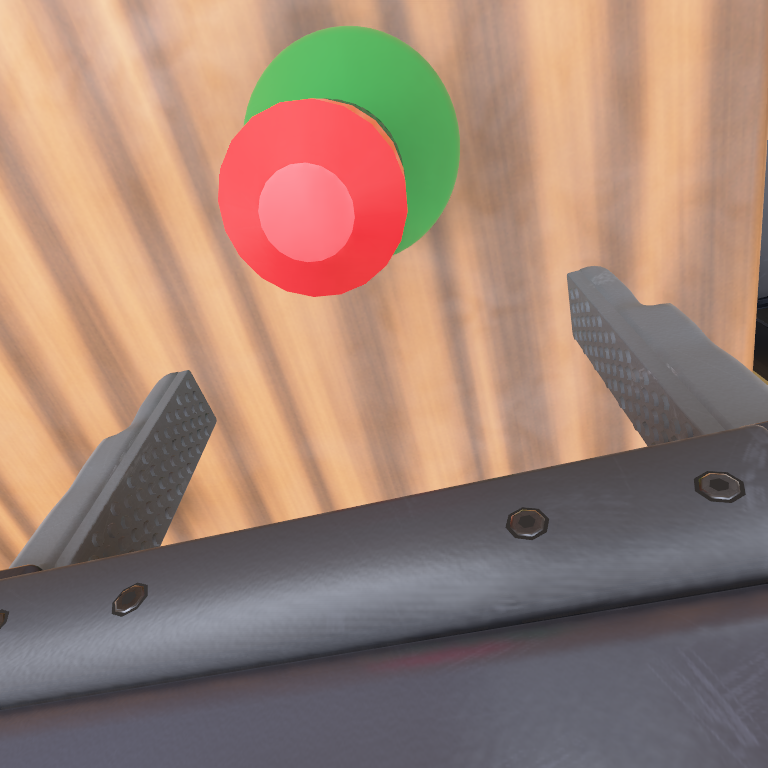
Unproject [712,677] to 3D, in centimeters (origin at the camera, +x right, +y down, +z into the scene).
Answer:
(2.6, 2.3, 4.2)

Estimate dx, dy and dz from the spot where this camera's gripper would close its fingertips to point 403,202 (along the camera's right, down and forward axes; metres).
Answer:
(0.005, -0.023, -0.062)

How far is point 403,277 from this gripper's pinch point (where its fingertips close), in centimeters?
13.8

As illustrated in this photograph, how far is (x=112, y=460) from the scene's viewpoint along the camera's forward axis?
123 millimetres

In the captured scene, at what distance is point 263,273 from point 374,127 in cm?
3.3

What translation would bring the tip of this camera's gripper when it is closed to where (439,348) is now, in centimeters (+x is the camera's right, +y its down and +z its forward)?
(3.4, -1.1, 14.9)

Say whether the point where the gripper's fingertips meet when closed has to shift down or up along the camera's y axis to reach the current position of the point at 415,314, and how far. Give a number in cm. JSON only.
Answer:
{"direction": "up", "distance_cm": 2.9}

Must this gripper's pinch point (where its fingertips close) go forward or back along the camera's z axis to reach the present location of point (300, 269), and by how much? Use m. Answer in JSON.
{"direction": "back", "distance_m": 0.062}

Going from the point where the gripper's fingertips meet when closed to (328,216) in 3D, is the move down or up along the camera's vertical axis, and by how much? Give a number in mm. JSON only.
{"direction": "up", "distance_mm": 19}

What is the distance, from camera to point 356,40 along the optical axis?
156 mm

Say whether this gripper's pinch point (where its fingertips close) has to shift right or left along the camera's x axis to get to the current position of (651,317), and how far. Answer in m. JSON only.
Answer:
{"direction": "right", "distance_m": 0.058}

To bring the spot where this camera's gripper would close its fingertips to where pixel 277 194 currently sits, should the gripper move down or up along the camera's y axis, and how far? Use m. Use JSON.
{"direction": "up", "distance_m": 0.022}

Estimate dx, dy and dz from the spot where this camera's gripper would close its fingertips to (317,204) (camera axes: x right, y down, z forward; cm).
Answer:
(-0.9, -2.0, -6.9)

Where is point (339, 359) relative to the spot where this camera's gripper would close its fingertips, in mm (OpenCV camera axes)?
(-24, -5, 153)

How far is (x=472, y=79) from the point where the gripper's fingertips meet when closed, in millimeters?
161

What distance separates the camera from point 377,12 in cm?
23.0

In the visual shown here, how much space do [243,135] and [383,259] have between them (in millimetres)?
31

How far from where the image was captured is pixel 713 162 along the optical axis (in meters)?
0.256

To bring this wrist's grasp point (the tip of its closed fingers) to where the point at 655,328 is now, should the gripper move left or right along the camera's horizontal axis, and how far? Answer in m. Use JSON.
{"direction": "right", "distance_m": 0.057}

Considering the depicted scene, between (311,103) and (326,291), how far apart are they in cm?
3.2
